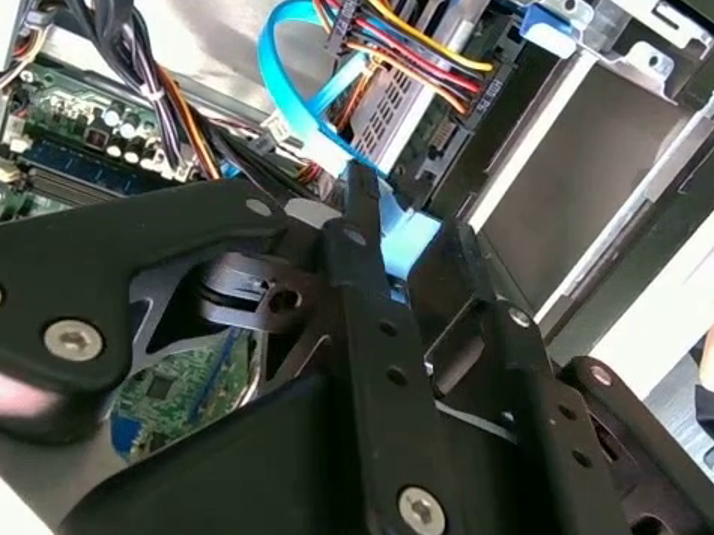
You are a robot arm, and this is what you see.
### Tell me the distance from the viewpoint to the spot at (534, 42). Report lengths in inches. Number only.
7.3

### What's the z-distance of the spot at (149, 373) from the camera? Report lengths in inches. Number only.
16.1

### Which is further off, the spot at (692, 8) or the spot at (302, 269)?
spot at (692, 8)

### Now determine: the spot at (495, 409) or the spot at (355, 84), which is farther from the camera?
spot at (355, 84)

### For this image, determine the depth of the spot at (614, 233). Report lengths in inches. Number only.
8.2

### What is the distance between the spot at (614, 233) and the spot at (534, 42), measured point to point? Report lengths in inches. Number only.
2.9

